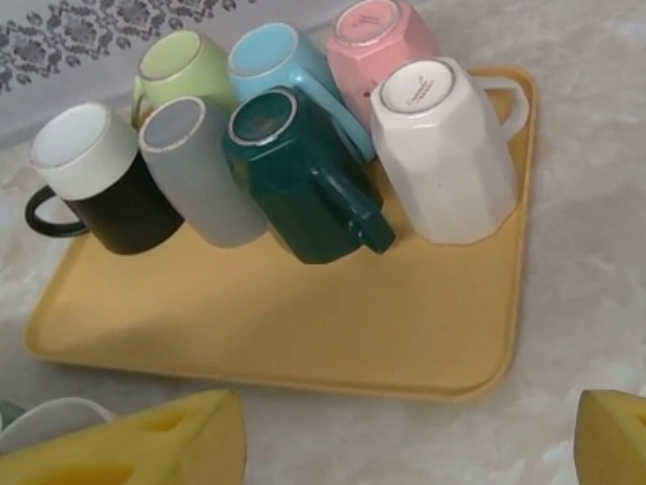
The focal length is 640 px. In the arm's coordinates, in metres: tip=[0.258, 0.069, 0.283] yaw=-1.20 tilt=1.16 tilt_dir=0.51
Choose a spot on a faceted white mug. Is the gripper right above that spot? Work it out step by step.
Faceted white mug: at (439, 150)
Spot straight below the gripper: below the image
Error right in the image ≈ -0.035 m
Error up in the image ≈ 0.214 m
Image right, in the arm's axes = (cos(yaw), sin(yaw)) = (cos(-1.20), sin(-1.20)) = (0.362, -0.932)
Image up, in the arm's axes = (-sin(yaw), cos(yaw)) = (0.932, 0.362)
Move = error right · image right + error up · image up = -0.035 · (0.362, -0.932) + 0.214 · (0.932, 0.362) = (0.187, 0.110) m
Goal = tip + move = (0.258, 0.069) + (0.187, 0.110) = (0.445, 0.179) m
Length of the move = √(0.187² + 0.110²) = 0.217 m
Lined up (within 0.02 m)? 0.217 ≥ 0.02, so no
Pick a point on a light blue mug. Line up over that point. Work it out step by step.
Light blue mug: at (273, 59)
Spot straight below the gripper: below the image
Error right in the image ≈ -0.146 m
Error up in the image ≈ 0.319 m
Image right, in the arm's axes = (cos(yaw), sin(yaw)) = (cos(-1.20), sin(-1.20)) = (0.362, -0.932)
Image up, in the arm's axes = (-sin(yaw), cos(yaw)) = (0.932, 0.362)
Move = error right · image right + error up · image up = -0.146 · (0.362, -0.932) + 0.319 · (0.932, 0.362) = (0.244, 0.252) m
Goal = tip + move = (0.258, 0.069) + (0.244, 0.252) = (0.502, 0.321) m
Length of the move = √(0.244² + 0.252²) = 0.351 m
Lined up before the move (within 0.02 m)? 0.351 ≥ 0.02, so no
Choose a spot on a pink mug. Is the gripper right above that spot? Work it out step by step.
Pink mug: at (378, 39)
Spot straight below the gripper: below the image
Error right in the image ≈ -0.066 m
Error up in the image ≈ 0.301 m
Image right, in the arm's axes = (cos(yaw), sin(yaw)) = (cos(-1.20), sin(-1.20)) = (0.362, -0.932)
Image up, in the arm's axes = (-sin(yaw), cos(yaw)) = (0.932, 0.362)
Move = error right · image right + error up · image up = -0.066 · (0.362, -0.932) + 0.301 · (0.932, 0.362) = (0.257, 0.170) m
Goal = tip + move = (0.258, 0.069) + (0.257, 0.170) = (0.515, 0.239) m
Length of the move = √(0.257² + 0.170²) = 0.308 m
Lined up (within 0.02 m)? 0.308 ≥ 0.02, so no
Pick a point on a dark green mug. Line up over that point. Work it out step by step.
Dark green mug: at (301, 182)
Spot straight below the gripper: below the image
Error right in the image ≈ -0.127 m
Error up in the image ≈ 0.221 m
Image right, in the arm's axes = (cos(yaw), sin(yaw)) = (cos(-1.20), sin(-1.20)) = (0.362, -0.932)
Image up, in the arm's axes = (-sin(yaw), cos(yaw)) = (0.932, 0.362)
Move = error right · image right + error up · image up = -0.127 · (0.362, -0.932) + 0.221 · (0.932, 0.362) = (0.160, 0.198) m
Goal = tip + move = (0.258, 0.069) + (0.160, 0.198) = (0.418, 0.267) m
Length of the move = √(0.160² + 0.198²) = 0.255 m
Lined up before the move (within 0.02 m)? 0.255 ≥ 0.02, so no
